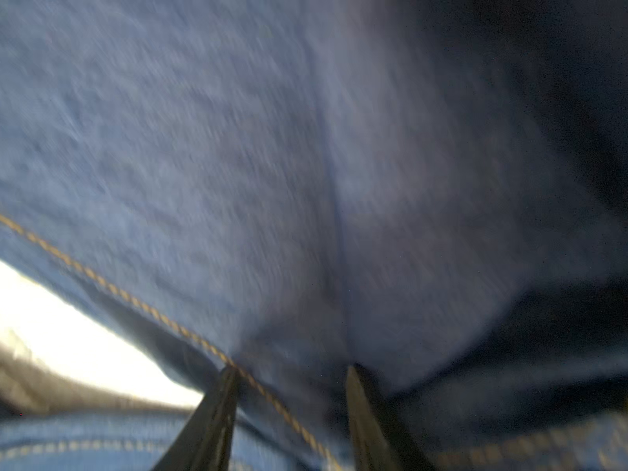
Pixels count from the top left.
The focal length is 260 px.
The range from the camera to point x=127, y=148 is 3.1 in.
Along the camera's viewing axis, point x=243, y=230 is 3.3 in out.
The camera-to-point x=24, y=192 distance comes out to 3.2 in.
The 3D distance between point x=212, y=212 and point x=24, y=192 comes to 2.6 in.
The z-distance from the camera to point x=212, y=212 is 3.3 in.
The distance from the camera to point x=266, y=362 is 3.7 in.
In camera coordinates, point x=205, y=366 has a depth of 3.8 in.
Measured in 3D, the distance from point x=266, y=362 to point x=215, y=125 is 3.0 in.
